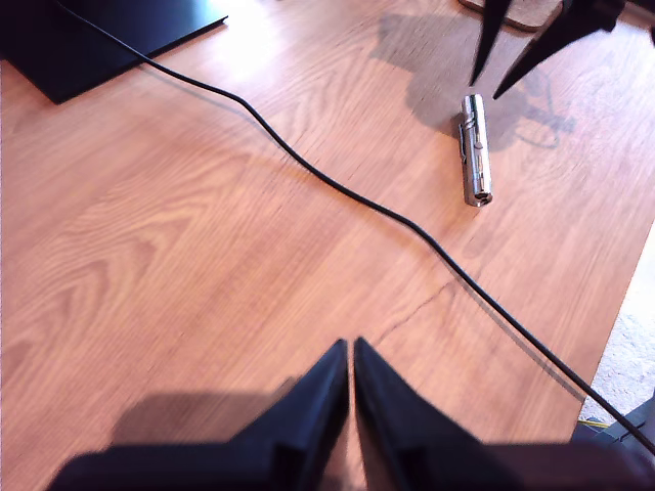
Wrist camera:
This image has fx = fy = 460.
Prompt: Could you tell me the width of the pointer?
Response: 2.2 centimetres.

